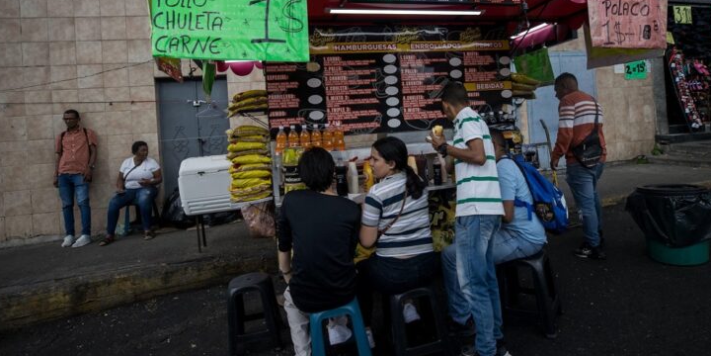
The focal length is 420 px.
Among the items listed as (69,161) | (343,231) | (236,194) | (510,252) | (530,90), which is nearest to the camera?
(343,231)

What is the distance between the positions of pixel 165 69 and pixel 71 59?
426cm

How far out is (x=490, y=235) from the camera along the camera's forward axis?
8.47ft

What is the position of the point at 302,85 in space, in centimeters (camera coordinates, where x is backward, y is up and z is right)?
(-407, 89, -51)

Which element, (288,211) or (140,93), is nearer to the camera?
(288,211)

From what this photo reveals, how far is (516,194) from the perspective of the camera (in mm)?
2841

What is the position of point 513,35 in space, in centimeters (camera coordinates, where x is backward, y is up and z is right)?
(-450, 153, 169)

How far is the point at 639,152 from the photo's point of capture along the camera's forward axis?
30.5 feet

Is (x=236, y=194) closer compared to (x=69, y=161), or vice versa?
(x=236, y=194)

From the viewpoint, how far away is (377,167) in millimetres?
2645

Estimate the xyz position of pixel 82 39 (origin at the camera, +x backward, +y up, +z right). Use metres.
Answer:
(-6.68, 2.18, -4.28)

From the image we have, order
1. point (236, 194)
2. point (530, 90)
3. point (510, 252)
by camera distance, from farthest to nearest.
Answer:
point (530, 90)
point (236, 194)
point (510, 252)

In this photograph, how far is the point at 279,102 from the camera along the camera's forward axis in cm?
402

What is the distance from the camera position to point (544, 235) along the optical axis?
2.90 m

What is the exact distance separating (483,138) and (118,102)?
624 centimetres

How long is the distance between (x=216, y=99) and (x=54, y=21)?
2.63m

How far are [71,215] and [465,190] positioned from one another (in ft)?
18.9

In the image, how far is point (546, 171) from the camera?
8190 mm

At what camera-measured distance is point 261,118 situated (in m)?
7.31

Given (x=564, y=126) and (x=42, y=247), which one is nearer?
(x=564, y=126)

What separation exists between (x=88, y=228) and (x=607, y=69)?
10141mm

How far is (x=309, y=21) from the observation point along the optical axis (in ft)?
13.2

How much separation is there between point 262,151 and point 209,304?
1485mm
